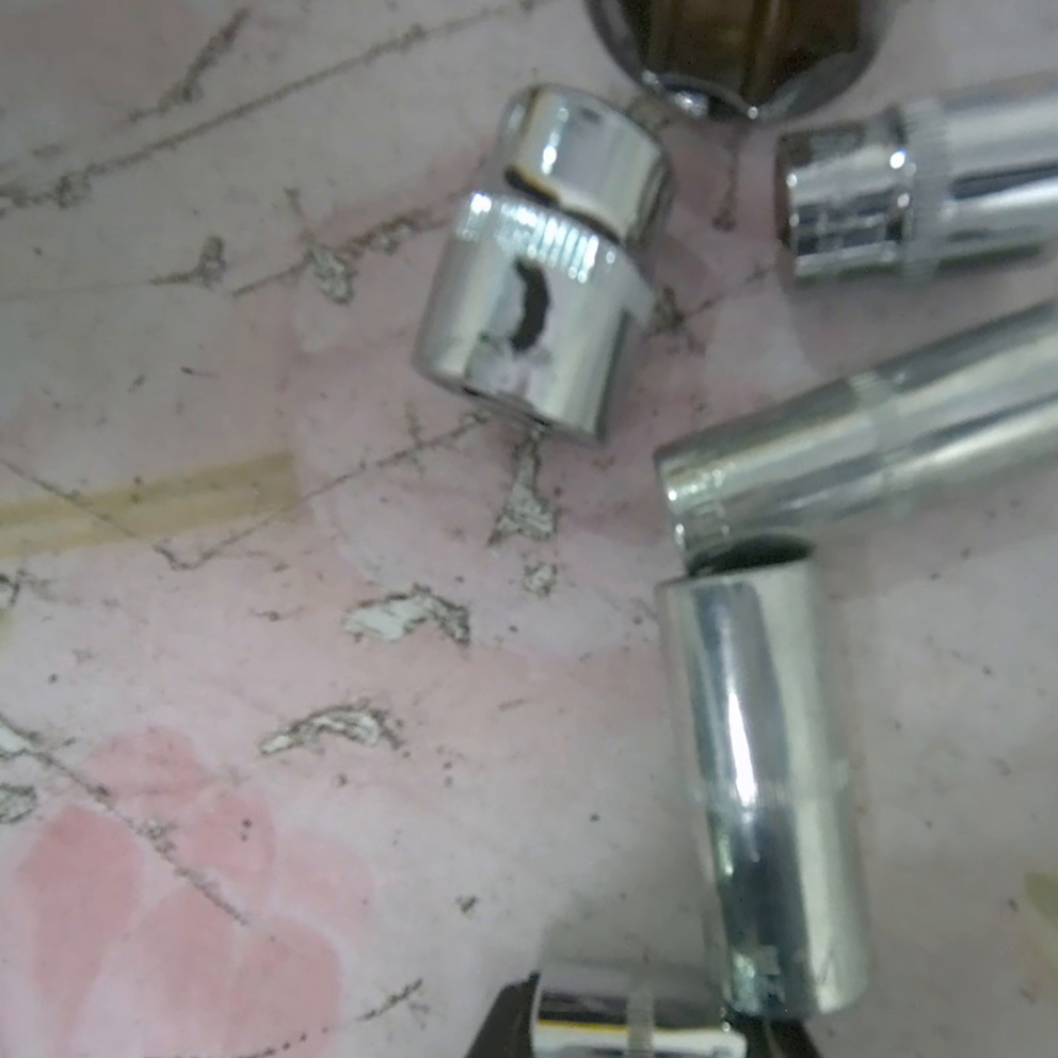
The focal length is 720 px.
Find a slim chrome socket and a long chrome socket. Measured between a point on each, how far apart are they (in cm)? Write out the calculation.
Slim chrome socket: at (984, 407), depth ≈ 7.5 cm
Long chrome socket: at (742, 616), depth ≈ 7.7 cm
Gap in the image plane ≈ 3.2 cm
Depth gap = 7.7 - 7.5 = 0.2 cm
Total distance = sqrt(gap in the image plane^2 + depth gap^2) = sqrt(3.2^2 + 0.2^2) = 3.2 cm
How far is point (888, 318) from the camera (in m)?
0.089
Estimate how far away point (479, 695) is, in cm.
9.9
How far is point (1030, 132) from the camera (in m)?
0.071
